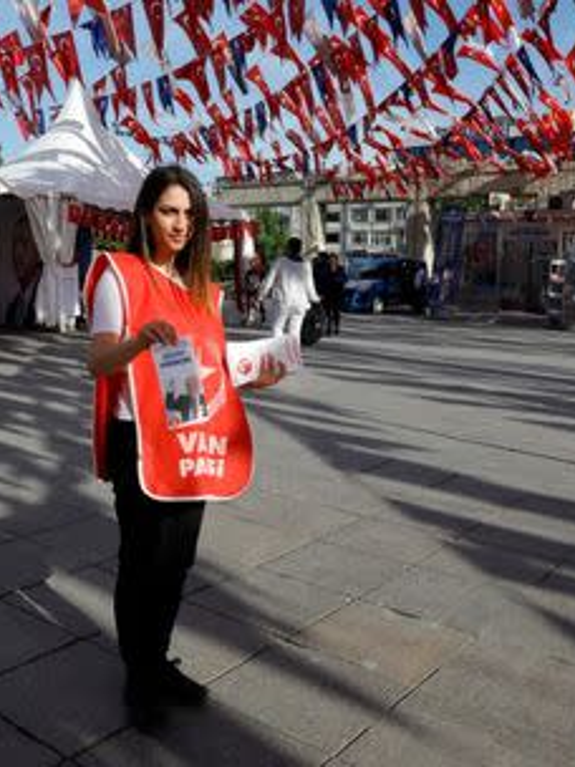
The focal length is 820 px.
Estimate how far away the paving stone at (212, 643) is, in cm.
308.8
